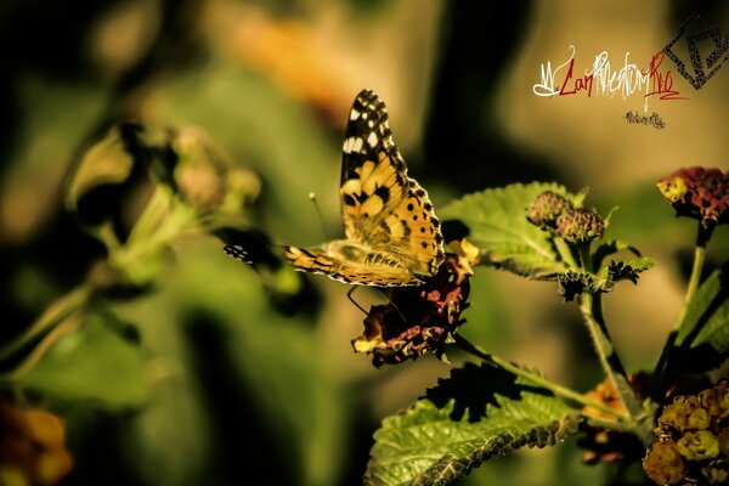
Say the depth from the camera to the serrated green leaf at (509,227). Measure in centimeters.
20
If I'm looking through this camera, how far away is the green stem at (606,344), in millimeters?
177
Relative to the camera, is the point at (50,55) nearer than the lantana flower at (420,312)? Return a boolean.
false
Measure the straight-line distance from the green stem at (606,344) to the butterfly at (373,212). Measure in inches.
2
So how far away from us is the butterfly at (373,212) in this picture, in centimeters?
21
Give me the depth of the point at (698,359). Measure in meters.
0.18
